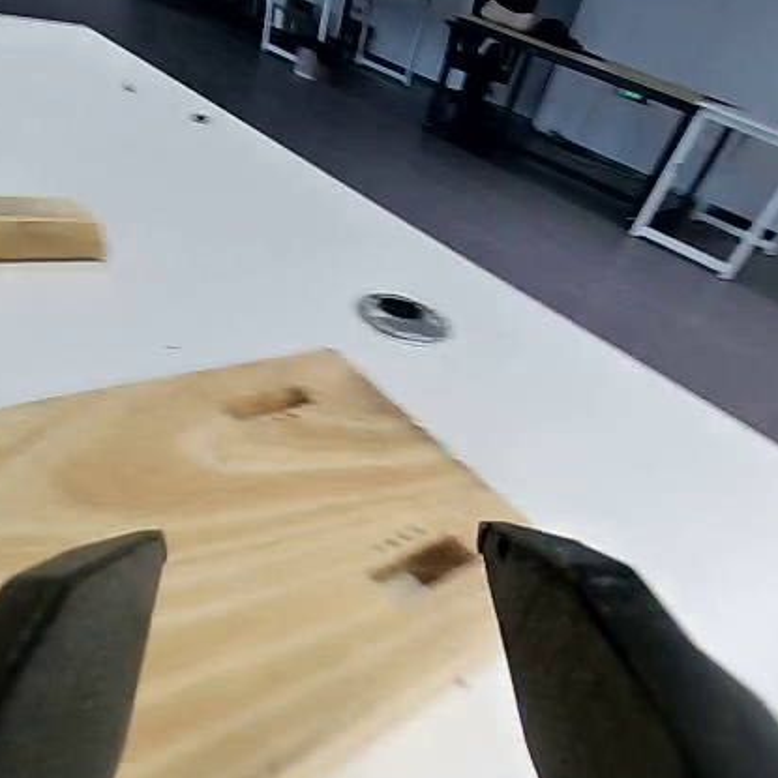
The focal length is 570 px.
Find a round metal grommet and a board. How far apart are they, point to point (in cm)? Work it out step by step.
Round metal grommet: pixel (403, 319), depth ≈ 34.3 cm
Board: pixel (323, 602), depth ≈ 17.4 cm
Difference in the image plane ≈ 13.8 cm
Depth difference = 34.3 − 17.4 = 16.9 cm
Straight-line distance = √(difference in the image plane² + depth difference²) = √(13.8² + 16.9²) = 21.8 cm
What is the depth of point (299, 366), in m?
0.268
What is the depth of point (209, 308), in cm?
29.4
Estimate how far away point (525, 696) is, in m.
0.082
